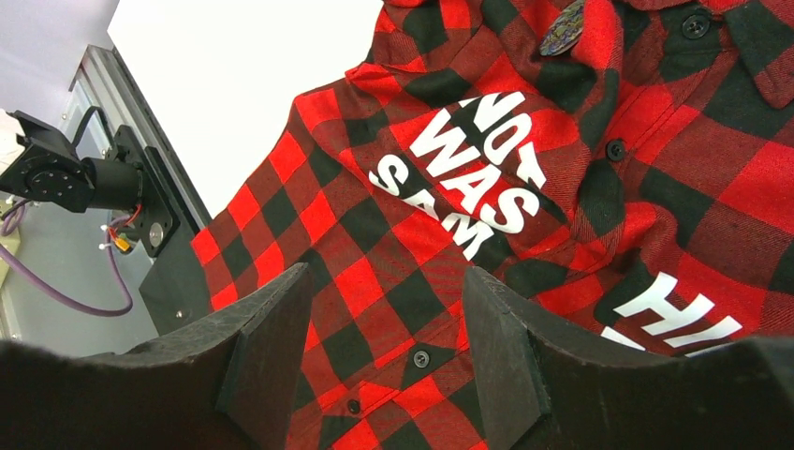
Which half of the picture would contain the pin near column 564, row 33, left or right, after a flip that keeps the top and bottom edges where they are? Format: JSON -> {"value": "left"}
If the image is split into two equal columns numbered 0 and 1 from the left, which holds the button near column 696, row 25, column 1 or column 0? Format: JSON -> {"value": "column 1"}
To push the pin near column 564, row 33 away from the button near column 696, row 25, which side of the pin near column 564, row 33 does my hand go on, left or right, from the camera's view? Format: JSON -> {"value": "right"}
